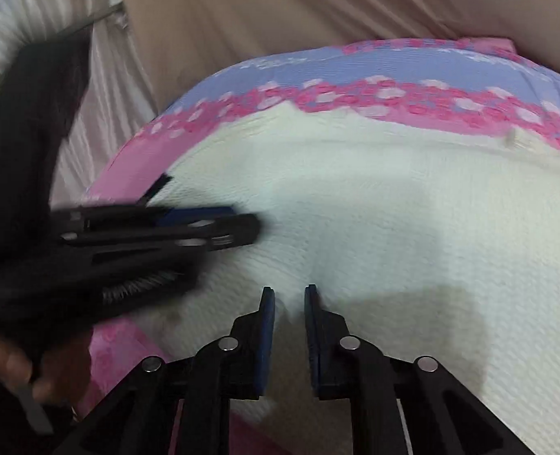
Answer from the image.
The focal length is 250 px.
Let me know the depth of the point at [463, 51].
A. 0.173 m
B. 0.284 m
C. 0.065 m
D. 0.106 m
B.
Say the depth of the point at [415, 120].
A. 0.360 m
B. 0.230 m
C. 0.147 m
B.
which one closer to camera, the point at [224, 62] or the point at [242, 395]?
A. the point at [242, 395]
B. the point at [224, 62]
A.
